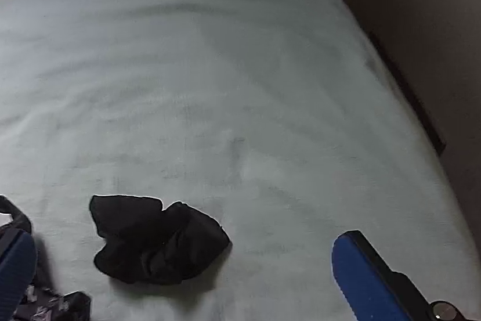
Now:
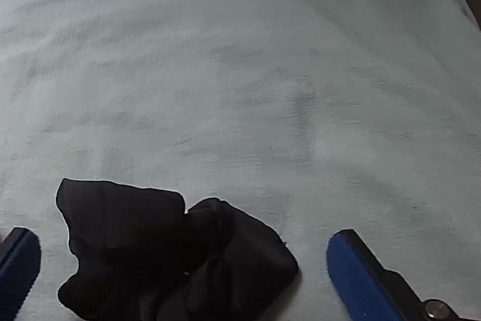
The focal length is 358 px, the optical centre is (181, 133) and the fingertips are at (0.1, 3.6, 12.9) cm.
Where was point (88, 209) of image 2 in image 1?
[111, 212]
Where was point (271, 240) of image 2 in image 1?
[213, 224]
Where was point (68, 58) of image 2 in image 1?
[83, 116]
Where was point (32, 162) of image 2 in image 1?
[66, 187]
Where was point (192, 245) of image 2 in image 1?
[167, 227]
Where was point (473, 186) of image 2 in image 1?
[352, 191]
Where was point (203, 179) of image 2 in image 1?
[175, 193]
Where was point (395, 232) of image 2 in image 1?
[290, 220]
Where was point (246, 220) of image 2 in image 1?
[198, 213]
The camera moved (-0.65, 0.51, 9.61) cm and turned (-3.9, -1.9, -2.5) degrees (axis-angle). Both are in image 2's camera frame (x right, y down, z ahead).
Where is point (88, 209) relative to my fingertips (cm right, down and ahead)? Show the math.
Same point in image 1: (111, 212)
Lens distortion: small
Without the rotation = (111, 212) rotated by (3.9, 1.9, 2.5) degrees = (121, 184)
Parallax in x = 121 - 88 = 33 px
Pixels from centre = 121 - 181 = -60 px
Depth = (focal length × move right - pixels from centre × move ahead) / parallax = (358 × (-0.65) - (-60) × 9.61) / 33 = (-232.7 - (-576.6)) / 33 = 343.9 / 33 = 10.4 cm
Right of the camera = (x - centre x) × depth / focal length = (88 - 181) × 10.4 / 358 = -2.7 cm
Down from the camera = (y - centre y) × depth / focal length = (209 - 133) × 10.4 / 358 = 2.2 cm
Offset = (right, down, depth) - fingertips = (-2.7, 2.2, 10.4) - (0.1, 3.6, 12.9) = (-2.8, -1.4, -2.5) cm
Between the fingers? no
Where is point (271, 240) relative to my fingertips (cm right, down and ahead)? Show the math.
Same point in image 1: (213, 224)
Lens distortion: small
Without the rotation = (213, 224) rotated by (3.9, 1.9, 2.5) degrees = (221, 200)
Parallax in x = 221 - 271 = -50 px
Pixels from centre = 221 - 181 = 40 px
Depth = (focal length × move right - pixels from centre × move ahead) / parallax = (358 × (-0.65) - 40 × 9.61) / (-50) = (-232.7 - 384.4) / (-50) = -617.1 / (-50) = 12.3 cm
Right of the camera ≈ 3.3 cm
Down from the camera ≈ 3.9 cm
Offset = (right, down, depth) - fingertips = (3.3, 3.9, 12.3) - (0.1, 3.6, 12.9) = (3.2, 0.3, -0.6) cm
Between the fingers? maybe
